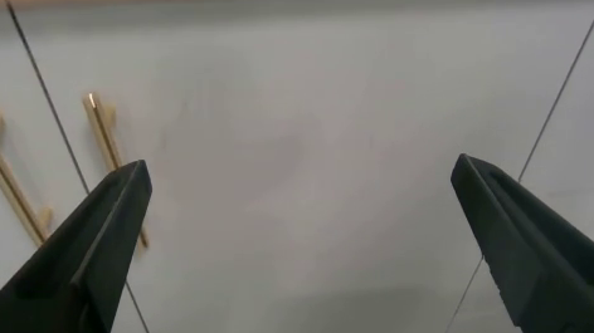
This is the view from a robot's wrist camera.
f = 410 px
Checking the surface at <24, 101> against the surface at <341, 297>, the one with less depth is the surface at <24, 101>.
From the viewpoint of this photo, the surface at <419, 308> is 52 centimeters away.
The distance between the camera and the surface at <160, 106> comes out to 27 centimeters.
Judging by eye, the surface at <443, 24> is 27 centimeters from the camera.
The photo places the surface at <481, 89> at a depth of 32 centimeters.
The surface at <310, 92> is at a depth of 29 centimeters.
